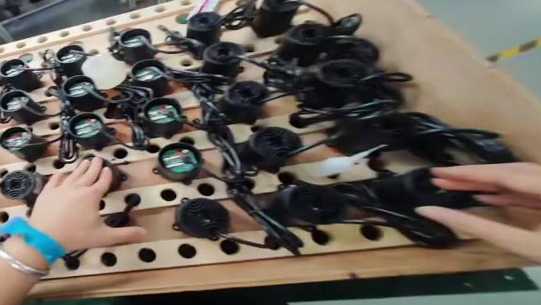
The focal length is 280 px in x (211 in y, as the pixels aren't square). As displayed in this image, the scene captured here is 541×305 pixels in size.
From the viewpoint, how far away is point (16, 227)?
0.20 meters

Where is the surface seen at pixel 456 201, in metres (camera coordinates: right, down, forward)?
(0.148, 0.061, 0.413)

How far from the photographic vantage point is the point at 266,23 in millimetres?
561

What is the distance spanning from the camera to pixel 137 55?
18.37 inches

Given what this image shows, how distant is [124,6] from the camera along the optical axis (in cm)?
150.7

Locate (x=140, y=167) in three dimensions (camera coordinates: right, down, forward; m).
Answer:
(-0.172, 0.034, 0.421)

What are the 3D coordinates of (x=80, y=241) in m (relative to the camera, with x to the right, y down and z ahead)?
(-0.159, 0.120, 0.234)

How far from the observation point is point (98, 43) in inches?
19.42

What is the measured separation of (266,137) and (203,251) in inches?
8.30

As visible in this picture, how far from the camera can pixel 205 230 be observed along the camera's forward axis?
34.2cm

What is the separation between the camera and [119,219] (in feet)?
1.21

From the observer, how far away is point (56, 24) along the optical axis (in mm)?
1419

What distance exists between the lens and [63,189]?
0.26 meters
